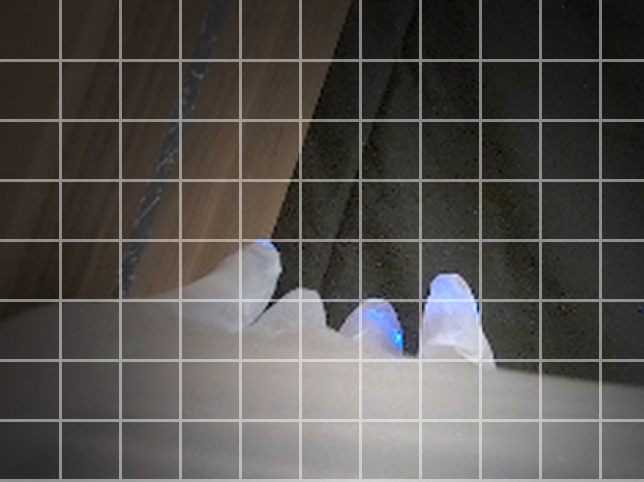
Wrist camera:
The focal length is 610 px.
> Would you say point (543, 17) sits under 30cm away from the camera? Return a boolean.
false
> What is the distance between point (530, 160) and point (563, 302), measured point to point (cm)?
12.0cm
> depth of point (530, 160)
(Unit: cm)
51.6cm
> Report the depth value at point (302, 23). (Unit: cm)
40.7cm
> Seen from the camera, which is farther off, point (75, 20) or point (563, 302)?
point (563, 302)
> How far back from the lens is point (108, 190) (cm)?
23.6cm
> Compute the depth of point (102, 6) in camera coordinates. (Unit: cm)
19.5cm
